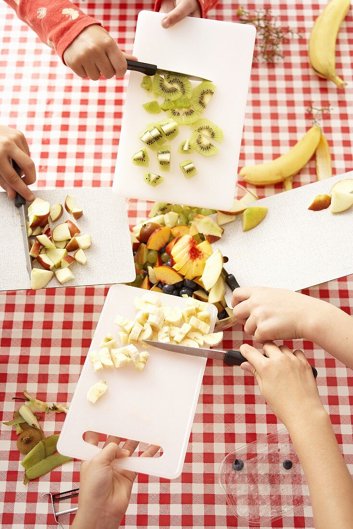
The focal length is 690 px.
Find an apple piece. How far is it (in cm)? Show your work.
Pixel: (212, 270)
Opposite edges: (206, 289), (219, 249)
Size in the image = sqrt((219 - 206)^2 + (289 - 249)^2) = 42 px
Physical size: about 5.4 cm
Depth = focal length * physical size / size in the image = 690 * 5.4 / 42 = 88.7 cm
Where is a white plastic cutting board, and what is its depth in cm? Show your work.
Pixel: (222, 109)
Opposite edges: (173, 201), (203, 19)
Size in the image = sqrt((203 - 173)^2 + (201 - 19)^2) = 184 px
Physical size: about 25.3 cm
Depth = focal length * physical size / size in the image = 690 * 25.3 / 184 = 94.9 cm
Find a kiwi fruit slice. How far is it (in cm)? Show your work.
Pixel: (202, 95)
Opposite edges: (195, 109), (209, 81)
Size in the image = sqrt((209 - 195)^2 + (109 - 81)^2) = 31 px
Physical size: about 4.3 cm
Depth = focal length * physical size / size in the image = 690 * 4.3 / 31 = 95.7 cm
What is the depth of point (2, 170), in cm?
88.4
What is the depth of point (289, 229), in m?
0.93
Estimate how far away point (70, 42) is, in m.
0.89
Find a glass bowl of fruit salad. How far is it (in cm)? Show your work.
Pixel: (182, 250)
Opposite edges: (163, 202), (215, 330)
Size in the image = sqrt((215 - 163)^2 + (330 - 202)^2) = 138 px
Physical size: about 18.8 cm
Depth = focal length * physical size / size in the image = 690 * 18.8 / 138 = 94.0 cm
